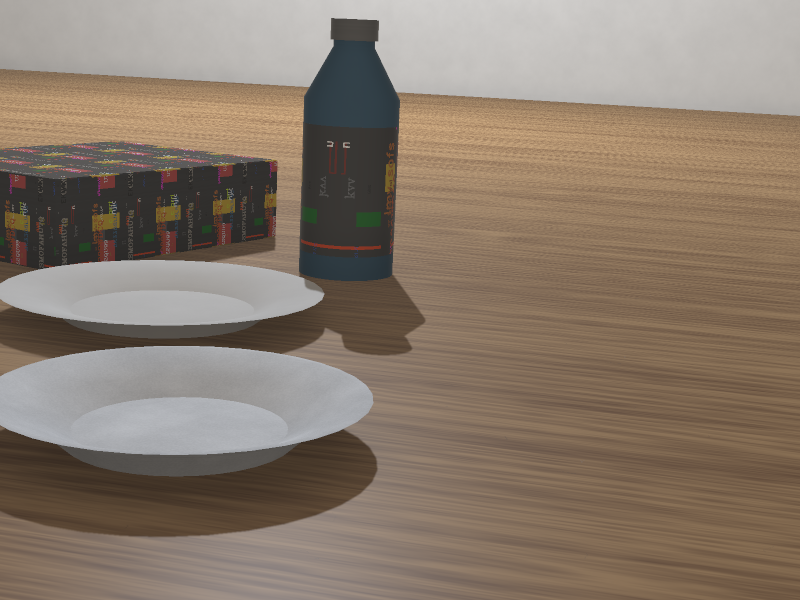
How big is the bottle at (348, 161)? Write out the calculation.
Real size: about 16.2 cm
Edges: (344, 280), (355, 19)
Size in the image = sqrt((355 - 344)^2 + (280 - 19)^2) = 261 px
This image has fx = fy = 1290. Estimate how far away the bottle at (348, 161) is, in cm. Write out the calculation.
Depth = focal length * real size / size in the image = 1290 * 16.2 / 261 = 80.1 cm
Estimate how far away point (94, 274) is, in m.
0.735
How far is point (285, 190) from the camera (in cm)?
124.1
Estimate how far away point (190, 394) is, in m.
0.531
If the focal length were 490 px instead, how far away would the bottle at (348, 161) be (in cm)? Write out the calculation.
Depth = focal length * real size / size in the image = 490 * 16.2 / 261 = 30.4 cm
